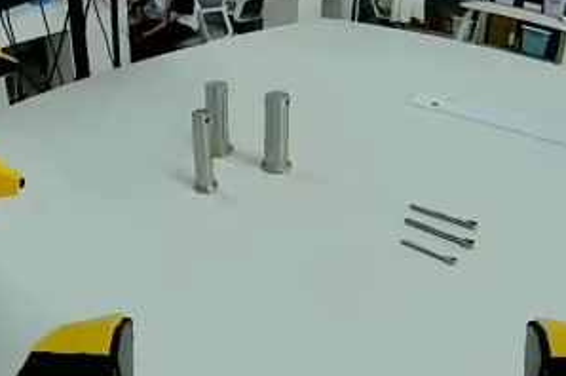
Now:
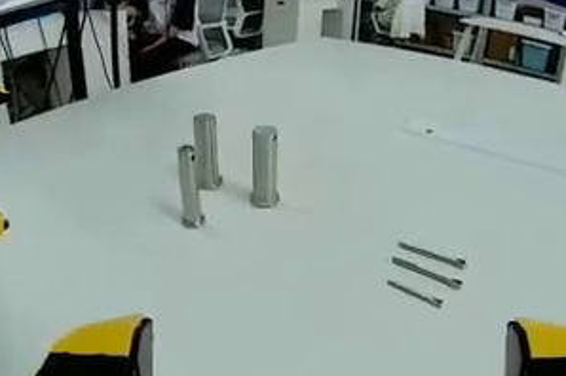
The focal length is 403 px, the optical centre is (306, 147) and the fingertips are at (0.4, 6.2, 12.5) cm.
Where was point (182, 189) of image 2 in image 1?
[195, 154]
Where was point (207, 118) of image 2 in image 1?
[219, 86]
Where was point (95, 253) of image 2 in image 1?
[107, 220]
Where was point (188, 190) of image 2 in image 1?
[202, 155]
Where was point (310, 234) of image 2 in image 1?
[322, 199]
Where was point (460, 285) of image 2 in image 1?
[472, 245]
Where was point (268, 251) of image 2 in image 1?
[282, 214]
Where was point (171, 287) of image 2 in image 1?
[183, 252]
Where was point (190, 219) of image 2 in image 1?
[203, 184]
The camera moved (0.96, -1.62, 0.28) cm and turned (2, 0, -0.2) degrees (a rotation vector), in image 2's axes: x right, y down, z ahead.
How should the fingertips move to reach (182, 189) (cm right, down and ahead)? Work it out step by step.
Match in image 1: (195, 154)
Lens distortion: too large to triangulate
Depth by eye ~ 28.9 cm
Right of the camera ~ -9.3 cm
Down from the camera ~ 3.2 cm
Offset = (right, down, depth) - fingertips = (-9.3, 3.2, 28.9) - (0.4, 6.2, 12.5) = (-9.7, -3.0, 16.4) cm
Is that point where the fingertips would close? no
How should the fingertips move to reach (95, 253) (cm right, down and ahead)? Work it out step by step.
Match in image 1: (107, 220)
Lens distortion: too large to triangulate
Depth by eye ~ 25.3 cm
Right of the camera ~ -15.1 cm
Down from the camera ~ 7.6 cm
Offset = (right, down, depth) - fingertips = (-15.1, 7.6, 25.3) - (0.4, 6.2, 12.5) = (-15.5, 1.4, 12.8) cm
Is that point where the fingertips would close? no
